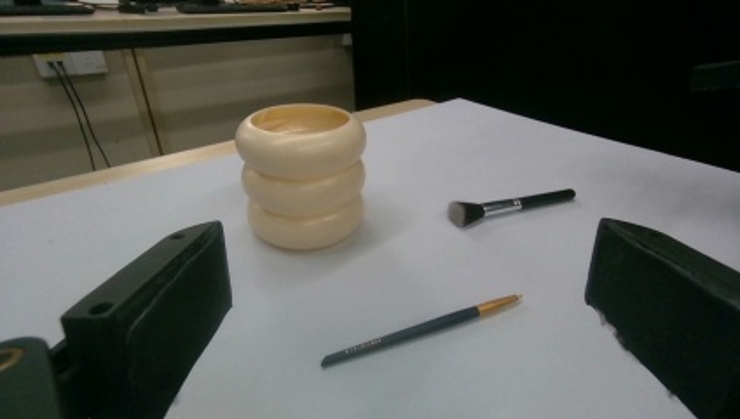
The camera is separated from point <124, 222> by 14 in.
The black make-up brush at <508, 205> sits 15 in from the camera.
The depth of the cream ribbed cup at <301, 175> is 11 in.
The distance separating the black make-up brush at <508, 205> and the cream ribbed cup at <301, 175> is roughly 8 in.
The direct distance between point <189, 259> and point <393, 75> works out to 64 in.
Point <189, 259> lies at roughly 3 in from the camera.
